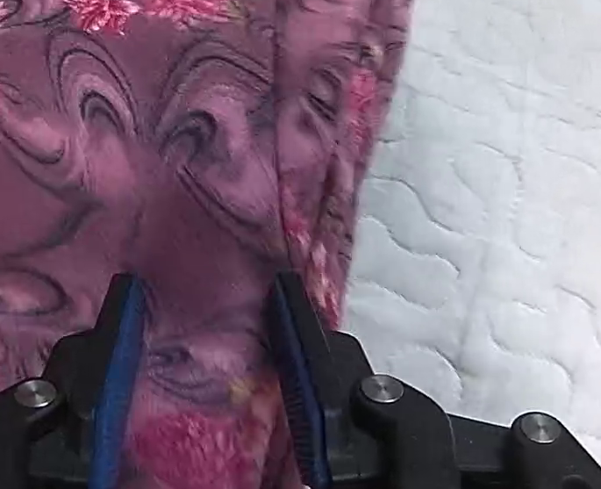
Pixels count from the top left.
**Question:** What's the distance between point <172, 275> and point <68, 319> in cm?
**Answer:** ~2.5 centimetres

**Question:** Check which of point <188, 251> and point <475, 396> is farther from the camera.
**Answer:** point <475, 396>

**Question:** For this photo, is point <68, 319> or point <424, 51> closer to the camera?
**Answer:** point <68, 319>

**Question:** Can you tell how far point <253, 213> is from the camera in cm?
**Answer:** ~11.3 centimetres

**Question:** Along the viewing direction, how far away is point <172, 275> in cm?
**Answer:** ~11.3 centimetres

